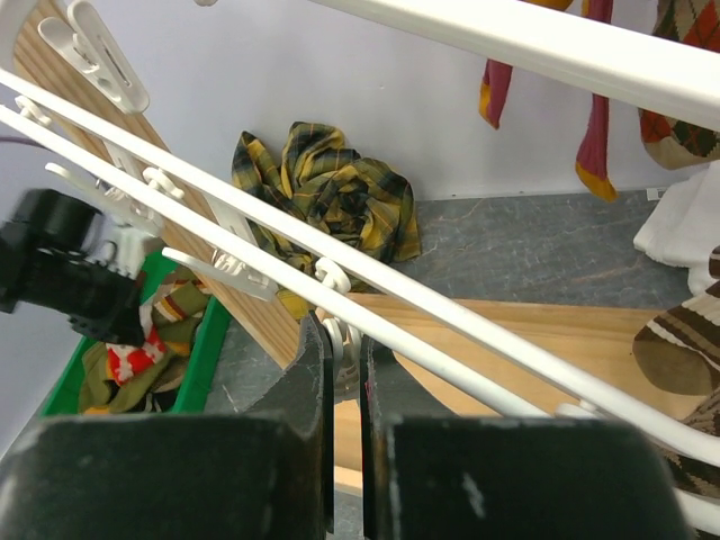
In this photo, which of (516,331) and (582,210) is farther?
(582,210)

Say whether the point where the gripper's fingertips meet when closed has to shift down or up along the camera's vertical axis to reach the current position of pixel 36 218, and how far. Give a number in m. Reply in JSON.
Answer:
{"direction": "up", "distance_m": 0.075}

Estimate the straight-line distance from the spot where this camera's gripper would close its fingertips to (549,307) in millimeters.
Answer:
416

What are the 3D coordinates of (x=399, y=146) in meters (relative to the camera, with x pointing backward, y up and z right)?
(-0.711, 0.201, 0.068)

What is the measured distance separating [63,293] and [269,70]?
0.427 metres

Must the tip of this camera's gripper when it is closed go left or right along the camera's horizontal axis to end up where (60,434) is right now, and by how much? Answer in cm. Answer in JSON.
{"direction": "left", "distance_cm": 2.2}

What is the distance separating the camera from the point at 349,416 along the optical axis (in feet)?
1.774

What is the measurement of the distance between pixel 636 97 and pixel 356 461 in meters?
0.485

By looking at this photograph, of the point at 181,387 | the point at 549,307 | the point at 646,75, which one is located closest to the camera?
the point at 646,75

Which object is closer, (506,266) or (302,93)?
(506,266)

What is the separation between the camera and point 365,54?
61.0 cm

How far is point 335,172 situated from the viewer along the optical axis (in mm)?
639

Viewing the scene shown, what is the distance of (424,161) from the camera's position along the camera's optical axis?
0.720 meters

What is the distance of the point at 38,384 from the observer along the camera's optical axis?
0.799 meters

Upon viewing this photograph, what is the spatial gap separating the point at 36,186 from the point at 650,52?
0.963 meters

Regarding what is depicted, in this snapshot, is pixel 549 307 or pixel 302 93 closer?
pixel 549 307

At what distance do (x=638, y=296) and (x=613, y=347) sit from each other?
0.084m

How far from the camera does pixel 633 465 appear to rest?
33mm

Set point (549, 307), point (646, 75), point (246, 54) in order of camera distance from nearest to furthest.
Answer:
point (646, 75) → point (549, 307) → point (246, 54)

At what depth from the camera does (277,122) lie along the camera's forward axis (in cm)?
74.3

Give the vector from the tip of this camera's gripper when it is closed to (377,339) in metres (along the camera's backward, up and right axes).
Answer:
(0.033, 0.003, 0.007)

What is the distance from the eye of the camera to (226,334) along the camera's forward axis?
0.686 m

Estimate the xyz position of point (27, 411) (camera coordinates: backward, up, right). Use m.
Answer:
(-0.784, -0.253, -0.595)

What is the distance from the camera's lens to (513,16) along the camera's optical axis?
10.6 cm

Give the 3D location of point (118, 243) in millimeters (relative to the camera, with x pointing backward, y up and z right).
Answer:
(-535, 34, -293)

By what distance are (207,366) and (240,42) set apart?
0.477m

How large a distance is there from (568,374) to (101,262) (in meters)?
0.549
